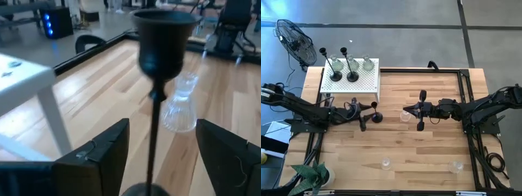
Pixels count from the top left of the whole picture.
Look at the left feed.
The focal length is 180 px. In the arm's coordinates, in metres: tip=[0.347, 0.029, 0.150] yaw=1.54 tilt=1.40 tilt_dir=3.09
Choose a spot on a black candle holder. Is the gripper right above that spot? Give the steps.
Black candle holder: pixel (160, 49)
Spot straight below the gripper: (164, 130)
Offset right in the image ≈ -0.010 m
Offset up in the image ≈ -0.007 m (measured parallel to the ground, though from here the point appears above the landing spot)
Image right, in the arm's axes = (cos(yaw), sin(yaw)) = (cos(1.54), sin(1.54)) = (0.031, 1.000)
Image up, in the arm's axes = (-sin(yaw), cos(yaw)) = (-1.000, 0.031)
Move = offset right * image right + offset up * image up = -0.010 * (0.031, 1.000) + (-0.007) * (-1.000, 0.031) = (0.007, -0.010) m
New position = tip + move = (0.347, 0.029) + (0.007, -0.010) = (0.354, 0.019) m
Distance to move = sqrt(0.007^2 + (-0.010)^2) = 0.012 m
Lined up (within 0.02 m)? 0.012 < 0.02, so yes
